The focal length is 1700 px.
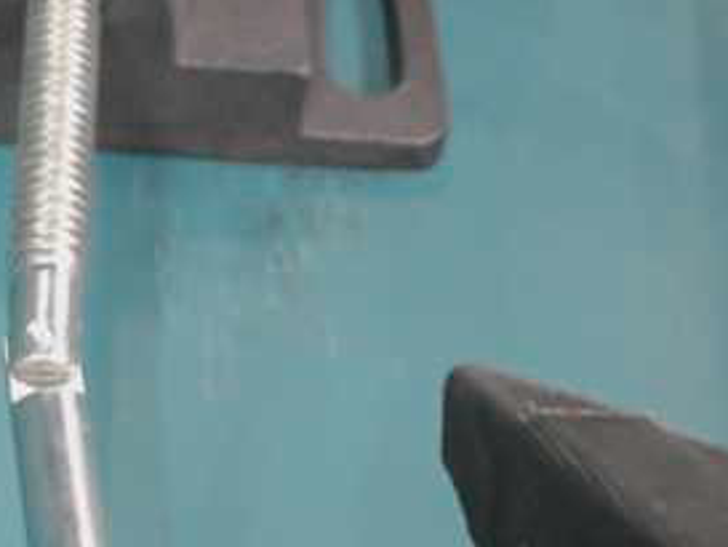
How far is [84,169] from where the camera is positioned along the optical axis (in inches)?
11.16

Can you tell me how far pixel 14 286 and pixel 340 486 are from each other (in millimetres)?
77

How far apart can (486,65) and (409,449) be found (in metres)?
0.106

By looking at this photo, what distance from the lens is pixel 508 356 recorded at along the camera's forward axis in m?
0.338

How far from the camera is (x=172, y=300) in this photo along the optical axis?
329 millimetres

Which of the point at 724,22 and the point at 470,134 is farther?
the point at 724,22

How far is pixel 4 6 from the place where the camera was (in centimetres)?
31.3

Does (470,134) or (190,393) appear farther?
(470,134)

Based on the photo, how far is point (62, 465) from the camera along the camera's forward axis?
0.791ft

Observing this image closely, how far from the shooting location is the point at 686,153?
383 mm

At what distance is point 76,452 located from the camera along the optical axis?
9.60 inches

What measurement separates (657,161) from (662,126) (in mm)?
11

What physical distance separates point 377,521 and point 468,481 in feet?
0.494

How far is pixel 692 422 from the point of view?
337 millimetres

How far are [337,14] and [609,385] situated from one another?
0.355 ft

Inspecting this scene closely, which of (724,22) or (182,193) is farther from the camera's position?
(724,22)

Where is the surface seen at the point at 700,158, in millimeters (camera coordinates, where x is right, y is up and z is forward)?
(73, 25, 383)

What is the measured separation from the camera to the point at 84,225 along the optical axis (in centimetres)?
27.6

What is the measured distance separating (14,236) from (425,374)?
93mm

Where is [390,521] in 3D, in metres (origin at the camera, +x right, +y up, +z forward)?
(0.005, -0.045, 0.309)

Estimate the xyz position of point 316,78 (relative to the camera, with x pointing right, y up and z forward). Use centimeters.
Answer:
(-1.0, 4.1, 36.2)

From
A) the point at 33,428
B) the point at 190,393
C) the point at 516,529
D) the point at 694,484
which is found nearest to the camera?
the point at 694,484

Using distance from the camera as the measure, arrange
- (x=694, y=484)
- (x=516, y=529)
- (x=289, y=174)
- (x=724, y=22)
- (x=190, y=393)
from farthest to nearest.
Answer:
(x=724, y=22) > (x=289, y=174) > (x=190, y=393) > (x=516, y=529) > (x=694, y=484)
